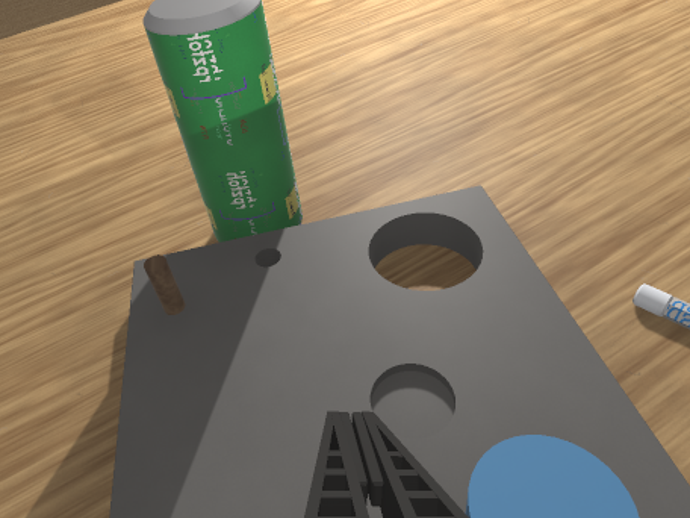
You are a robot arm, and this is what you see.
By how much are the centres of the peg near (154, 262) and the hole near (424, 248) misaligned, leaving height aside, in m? 0.122 meters
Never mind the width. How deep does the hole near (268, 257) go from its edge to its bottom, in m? 0.011 meters
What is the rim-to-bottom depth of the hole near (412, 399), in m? 0.005 meters
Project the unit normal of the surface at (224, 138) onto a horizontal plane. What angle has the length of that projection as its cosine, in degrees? 0 deg
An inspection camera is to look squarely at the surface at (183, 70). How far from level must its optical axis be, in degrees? 0 deg
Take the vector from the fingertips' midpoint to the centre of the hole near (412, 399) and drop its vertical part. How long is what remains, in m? 0.048 meters
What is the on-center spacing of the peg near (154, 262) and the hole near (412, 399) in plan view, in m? 0.117 meters
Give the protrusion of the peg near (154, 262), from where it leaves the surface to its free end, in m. 0.029 meters
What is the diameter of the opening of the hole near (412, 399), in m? 0.031 meters
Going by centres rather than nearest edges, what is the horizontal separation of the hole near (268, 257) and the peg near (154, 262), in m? 0.051 meters
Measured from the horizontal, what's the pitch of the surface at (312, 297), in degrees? 0 deg
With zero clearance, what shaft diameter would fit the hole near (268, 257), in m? 0.013 meters
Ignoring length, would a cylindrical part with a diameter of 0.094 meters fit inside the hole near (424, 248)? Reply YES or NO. NO
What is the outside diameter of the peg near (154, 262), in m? 0.010 meters
